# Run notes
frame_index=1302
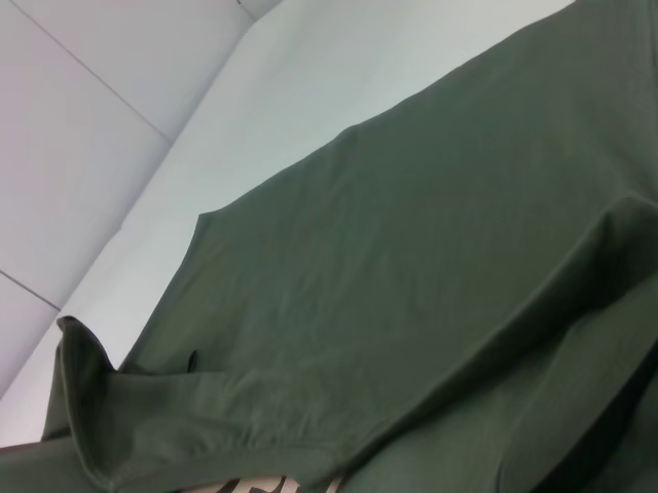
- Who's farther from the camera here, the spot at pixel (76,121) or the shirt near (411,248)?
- That's the spot at pixel (76,121).
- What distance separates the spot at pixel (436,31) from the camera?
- Roughly 62.9 cm from the viewpoint.
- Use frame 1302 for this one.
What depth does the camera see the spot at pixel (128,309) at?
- Depth: 76.1 cm.
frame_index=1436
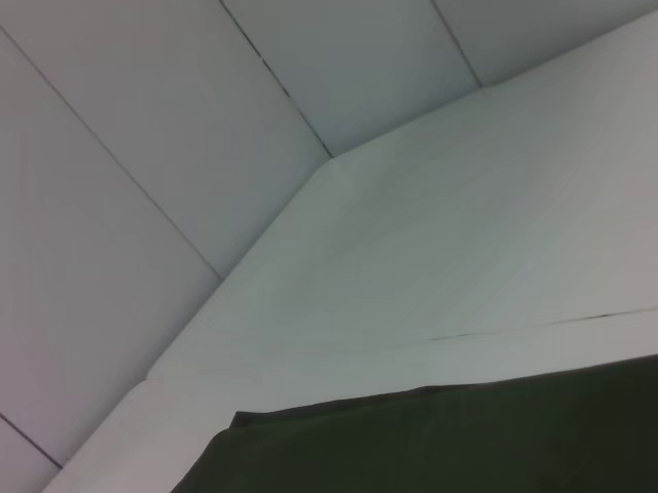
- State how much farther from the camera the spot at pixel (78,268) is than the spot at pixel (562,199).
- 34.9 cm farther.
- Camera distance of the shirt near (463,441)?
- The camera is 41.6 cm from the shirt near (463,441).
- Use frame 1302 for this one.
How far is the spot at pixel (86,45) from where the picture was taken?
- The spot at pixel (86,45) sits about 111.0 cm away.
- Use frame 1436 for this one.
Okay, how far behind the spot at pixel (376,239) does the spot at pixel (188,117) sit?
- 30.3 cm.
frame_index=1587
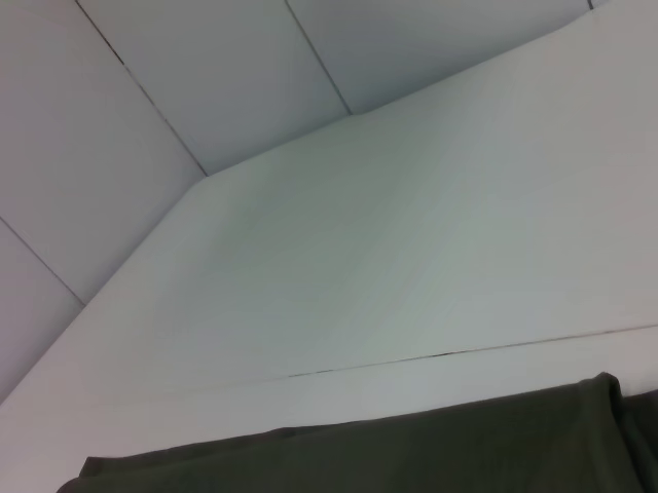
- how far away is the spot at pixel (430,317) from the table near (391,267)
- Close to 10.3 cm.
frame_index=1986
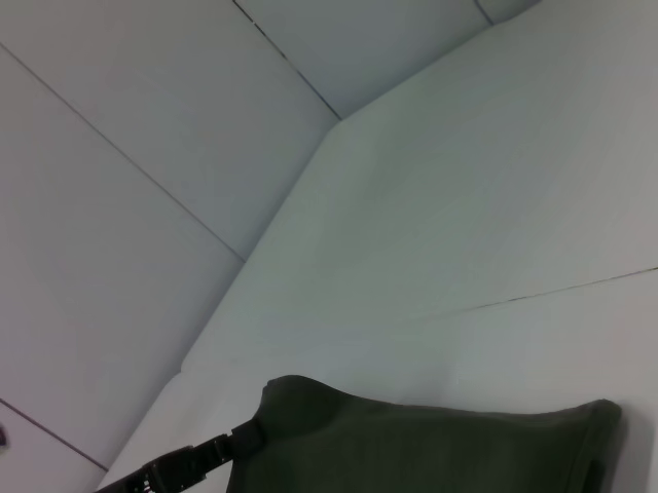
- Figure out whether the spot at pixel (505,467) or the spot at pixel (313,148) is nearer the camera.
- The nearer one is the spot at pixel (505,467).
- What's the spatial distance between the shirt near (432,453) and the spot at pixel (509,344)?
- roughly 9.4 cm
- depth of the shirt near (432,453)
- 42.1 cm from the camera.
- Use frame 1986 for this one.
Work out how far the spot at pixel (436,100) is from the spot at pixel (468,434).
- I'd say 61.2 cm.
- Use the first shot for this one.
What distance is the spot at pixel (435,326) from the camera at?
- Maybe 35.3 cm.
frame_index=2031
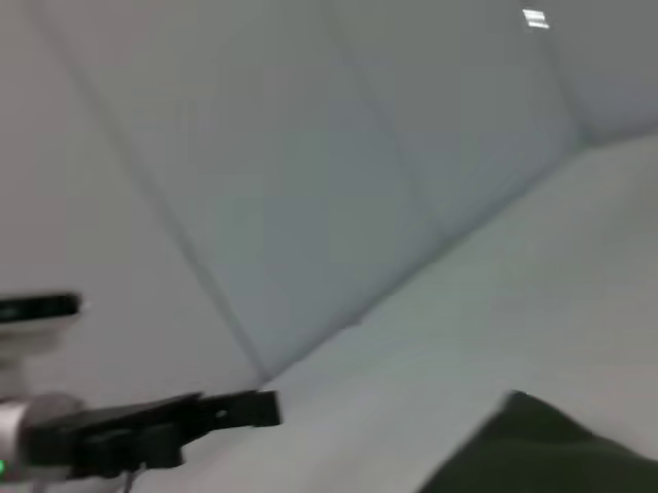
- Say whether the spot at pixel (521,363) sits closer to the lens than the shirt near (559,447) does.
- no
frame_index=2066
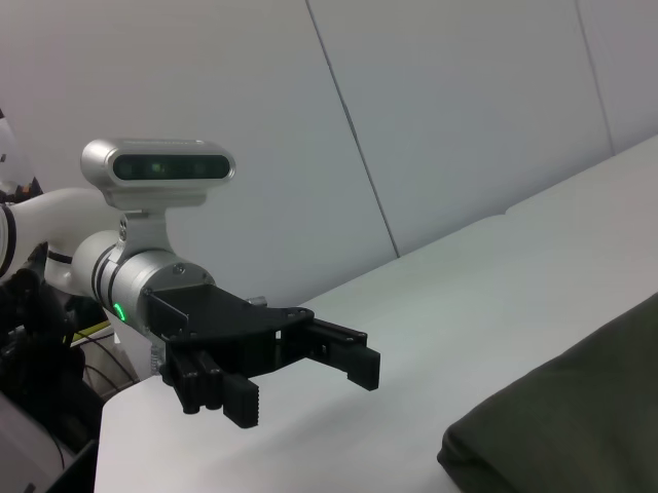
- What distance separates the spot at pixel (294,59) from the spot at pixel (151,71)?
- Estimated: 18.4 cm.
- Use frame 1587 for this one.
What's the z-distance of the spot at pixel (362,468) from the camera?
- Maybe 40.2 cm.
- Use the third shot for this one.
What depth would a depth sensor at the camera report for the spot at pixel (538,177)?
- 57.4 cm, roughly.
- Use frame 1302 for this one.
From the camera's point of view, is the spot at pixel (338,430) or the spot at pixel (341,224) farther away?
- The spot at pixel (341,224) sits farther back.
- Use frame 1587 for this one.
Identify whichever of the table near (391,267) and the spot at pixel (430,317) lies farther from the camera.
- The table near (391,267) is farther.
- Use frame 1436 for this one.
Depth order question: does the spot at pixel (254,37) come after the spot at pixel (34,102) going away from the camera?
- yes
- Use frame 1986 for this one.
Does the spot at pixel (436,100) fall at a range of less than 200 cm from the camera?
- yes
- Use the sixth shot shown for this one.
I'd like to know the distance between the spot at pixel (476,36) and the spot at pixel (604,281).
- Roughly 45.3 cm in a straight line.
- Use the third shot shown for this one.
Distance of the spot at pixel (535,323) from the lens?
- It's 42.7 cm away.
